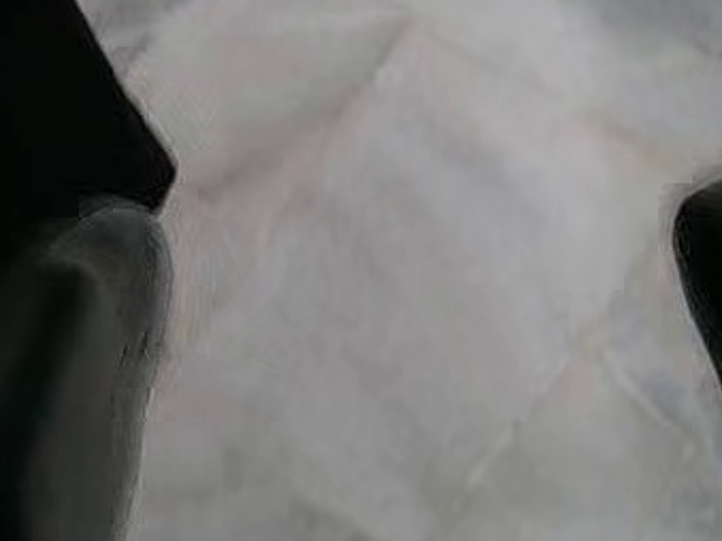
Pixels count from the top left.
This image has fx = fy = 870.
Camera-to-spot at <503, 128> range (centimeters)? Tell me briefly.
Around 71.7 cm.

Along the viewing direction, how far away is the spot at <365, 486> (centimeters)? Tell me briefly.
Around 65.4 cm.

Work out how far the spot at <190, 326> is from the spot at <642, 139>. Measure in centimeters. Tell me briefly.
Straight line: 39.1 cm.

Need depth of the spot at <652, 24> from the camera. Measure in centimeters. Tell me briefly.
Close to 74.2 cm.

Is the spot at <642, 139> more distant from the camera than 100 cm?
no

What is the distance between the camera and the spot at <286, 531> (centimeters)? Answer in a sentence.
I'd say 65.1 cm.

